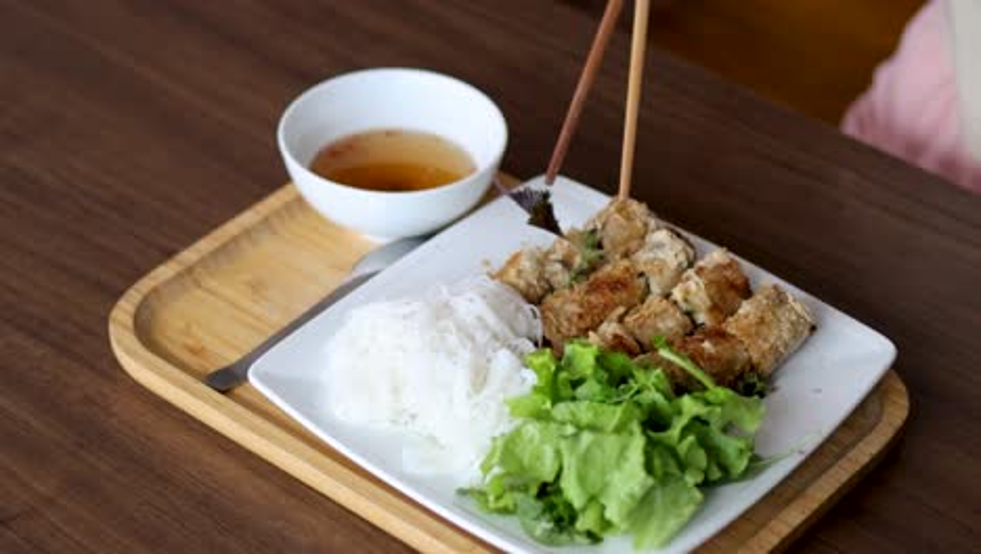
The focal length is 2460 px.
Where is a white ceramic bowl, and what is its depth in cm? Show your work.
Location: (393, 112)
Edges: (279, 145), (506, 145)
Apparent span = 506 − 279 = 227 px
Physical span ≈ 12.2 cm
Depth = focal length × physical span ÷ apparent span = 2460 × 12.2 ÷ 227 = 132.2 cm
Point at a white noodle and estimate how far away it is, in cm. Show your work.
Location: (437, 370)
Edges: (330, 403), (539, 334)
Apparent span = √((539 − 330)² + (403 − 334)²) = 220 px
Physical span ≈ 10.4 cm
Depth = focal length × physical span ÷ apparent span = 2460 × 10.4 ÷ 220 = 116.3 cm
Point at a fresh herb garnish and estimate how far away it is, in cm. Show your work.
Location: (615, 448)
Edges: (464, 492), (761, 420)
Apparent span = √((761 − 464)² + (492 − 420)²) = 306 px
Physical span ≈ 13.7 cm
Depth = focal length × physical span ÷ apparent span = 2460 × 13.7 ÷ 306 = 110.1 cm
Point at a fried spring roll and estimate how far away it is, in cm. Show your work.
Location: (590, 303)
Edges: (543, 330), (636, 275)
Apparent span = √((636 − 543)² + (330 − 275)²) = 108 px
Physical span ≈ 5.3 cm
Depth = focal length × physical span ÷ apparent span = 2460 × 5.3 ÷ 108 = 120.7 cm
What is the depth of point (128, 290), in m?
1.250
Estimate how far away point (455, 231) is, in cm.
127.7
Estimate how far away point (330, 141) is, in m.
1.330
